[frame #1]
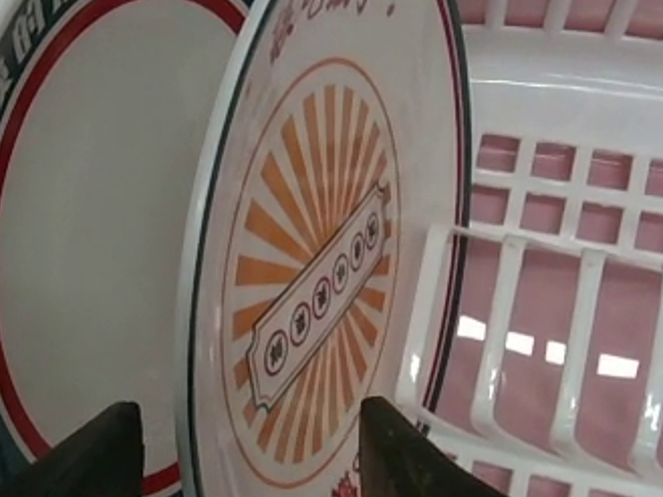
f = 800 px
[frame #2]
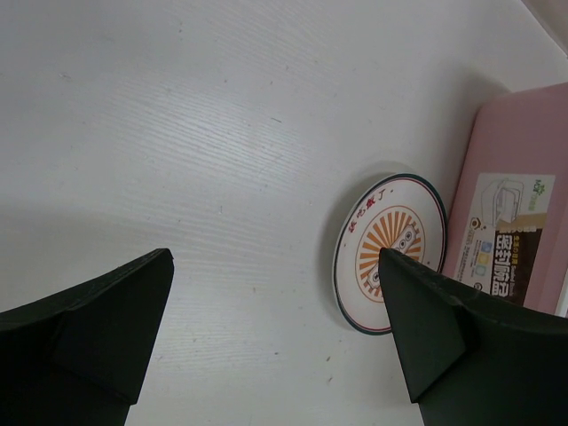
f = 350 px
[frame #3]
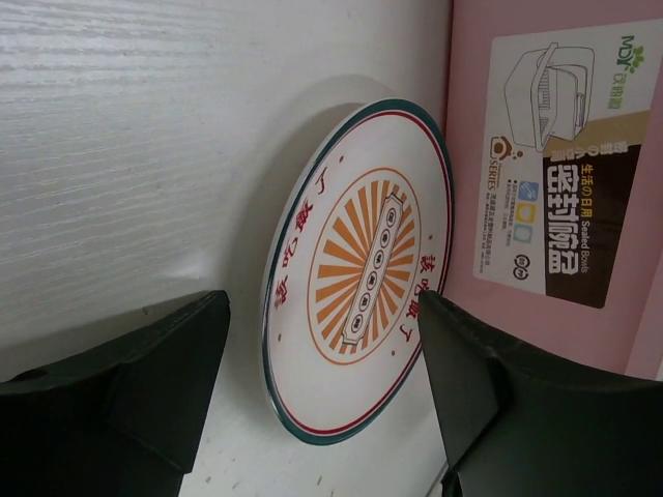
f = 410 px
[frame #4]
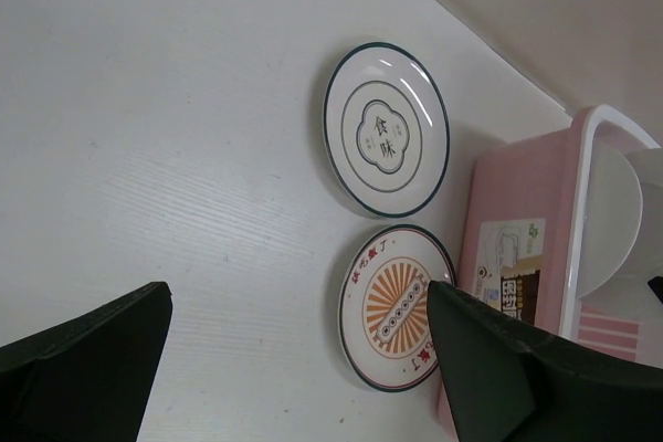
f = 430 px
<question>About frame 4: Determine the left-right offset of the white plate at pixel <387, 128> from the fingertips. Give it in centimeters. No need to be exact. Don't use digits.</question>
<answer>Nine centimetres to the right</answer>
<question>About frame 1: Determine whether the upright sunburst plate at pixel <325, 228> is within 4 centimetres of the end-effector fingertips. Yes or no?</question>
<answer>No</answer>
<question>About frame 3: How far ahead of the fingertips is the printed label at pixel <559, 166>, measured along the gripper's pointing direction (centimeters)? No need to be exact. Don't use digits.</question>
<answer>Ten centimetres</answer>
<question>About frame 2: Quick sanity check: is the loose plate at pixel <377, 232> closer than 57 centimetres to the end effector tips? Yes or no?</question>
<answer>Yes</answer>
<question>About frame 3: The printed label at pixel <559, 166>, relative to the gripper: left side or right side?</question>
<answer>Right</answer>
